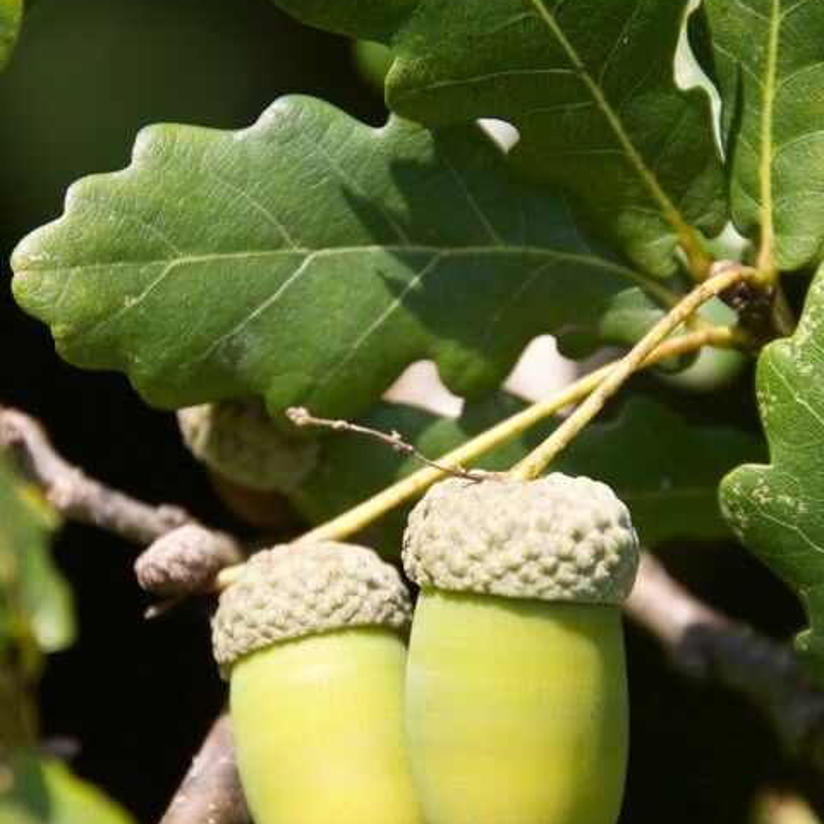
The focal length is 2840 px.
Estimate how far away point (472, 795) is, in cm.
21.3
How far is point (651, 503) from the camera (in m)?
0.277
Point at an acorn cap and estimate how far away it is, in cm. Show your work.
Location: (524, 539)
Opposite edges: (405, 533), (639, 546)
Size in pixels = √((639 - 405)² + (546 - 533)²) = 234 px
Physical size ≈ 1.8 cm
Distance from the camera = focal length · physical size / size in pixels = 2840 · 1.8 / 234 = 21.8 cm
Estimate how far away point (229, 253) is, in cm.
24.1
